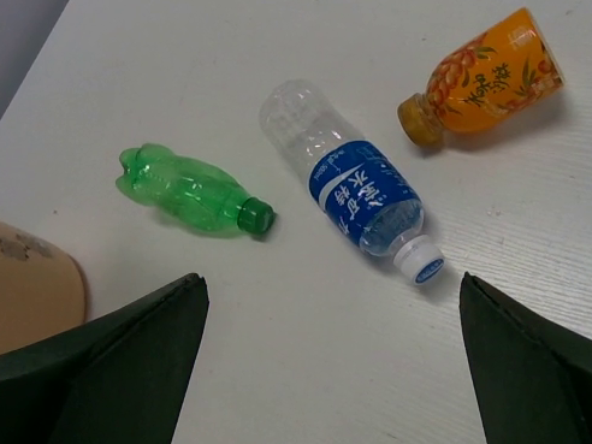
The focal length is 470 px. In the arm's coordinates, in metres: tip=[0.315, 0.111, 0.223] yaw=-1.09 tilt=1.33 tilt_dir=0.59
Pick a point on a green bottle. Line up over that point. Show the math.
Green bottle: at (188, 188)
Spot straight below the gripper: (465, 370)
Gap right in the picture ≈ -0.224 m
Gap up in the picture ≈ 0.163 m
Picture right, in the arm's axes = (cos(yaw), sin(yaw)) = (cos(-1.09), sin(-1.09)) = (0.462, -0.887)
Picture up, in the arm's axes = (-sin(yaw), cos(yaw)) = (0.887, 0.462)
Move = gap right × picture right + gap up × picture up = -0.224 × (0.462, -0.887) + 0.163 × (0.887, 0.462) = (0.041, 0.274) m
New position = tip + move = (0.315, 0.111) + (0.041, 0.274) = (0.356, 0.385) m
Length of the move = √(0.041² + 0.274²) = 0.277 m
Already lined up (within 0.02 m)? 0.277 ≥ 0.02, so no
